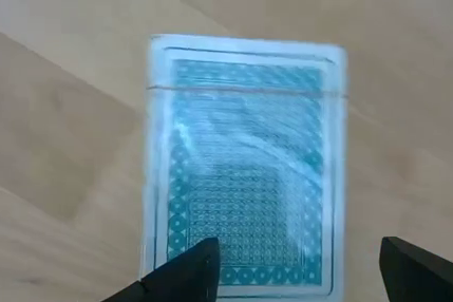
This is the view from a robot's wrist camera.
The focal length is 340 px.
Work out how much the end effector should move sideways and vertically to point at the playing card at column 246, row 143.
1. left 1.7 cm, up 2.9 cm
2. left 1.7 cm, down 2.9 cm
1.
